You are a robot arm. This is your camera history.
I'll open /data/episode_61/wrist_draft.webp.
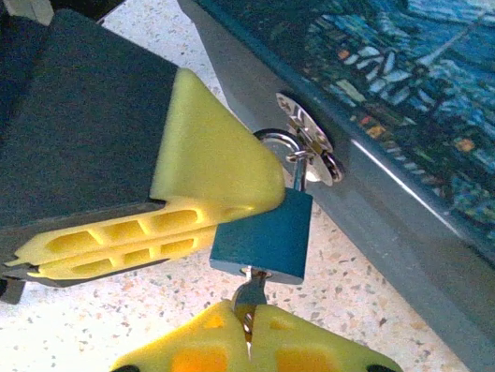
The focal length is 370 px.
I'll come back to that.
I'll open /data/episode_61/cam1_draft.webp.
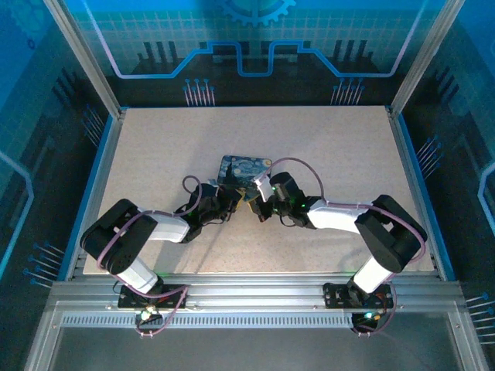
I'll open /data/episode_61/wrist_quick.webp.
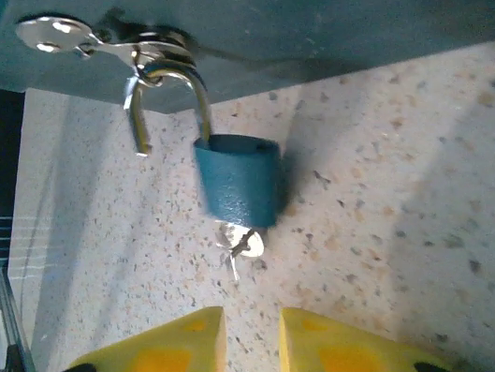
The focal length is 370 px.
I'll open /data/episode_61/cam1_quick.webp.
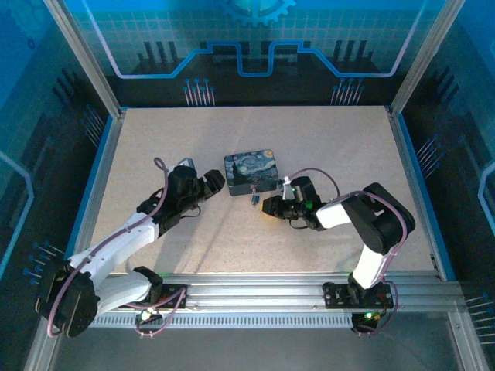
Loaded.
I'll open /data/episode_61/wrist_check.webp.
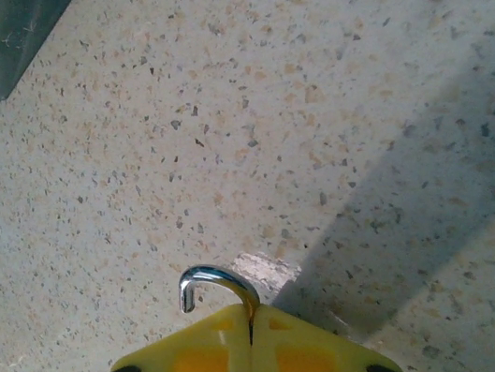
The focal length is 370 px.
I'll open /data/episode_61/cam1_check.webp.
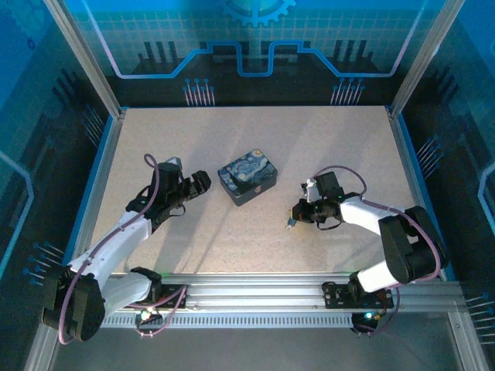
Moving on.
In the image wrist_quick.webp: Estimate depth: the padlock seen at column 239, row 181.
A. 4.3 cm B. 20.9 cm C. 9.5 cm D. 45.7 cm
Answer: C
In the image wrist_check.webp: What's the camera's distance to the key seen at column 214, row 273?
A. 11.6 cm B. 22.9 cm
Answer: A
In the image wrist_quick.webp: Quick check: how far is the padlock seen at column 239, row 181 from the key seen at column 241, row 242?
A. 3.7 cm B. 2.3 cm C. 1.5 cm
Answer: A
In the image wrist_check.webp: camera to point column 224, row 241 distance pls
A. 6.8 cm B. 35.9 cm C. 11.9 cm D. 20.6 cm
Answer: C
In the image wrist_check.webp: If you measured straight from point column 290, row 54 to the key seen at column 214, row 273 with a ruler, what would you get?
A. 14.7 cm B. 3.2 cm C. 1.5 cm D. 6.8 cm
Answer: D
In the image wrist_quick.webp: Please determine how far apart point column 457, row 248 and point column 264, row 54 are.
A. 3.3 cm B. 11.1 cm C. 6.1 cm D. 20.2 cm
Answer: C
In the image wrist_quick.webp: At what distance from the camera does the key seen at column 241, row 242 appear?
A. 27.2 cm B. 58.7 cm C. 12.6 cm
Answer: C
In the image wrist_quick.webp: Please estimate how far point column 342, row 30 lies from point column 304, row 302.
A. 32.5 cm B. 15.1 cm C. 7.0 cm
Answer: C
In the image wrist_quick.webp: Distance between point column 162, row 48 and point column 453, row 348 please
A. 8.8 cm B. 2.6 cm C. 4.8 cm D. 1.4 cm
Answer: A
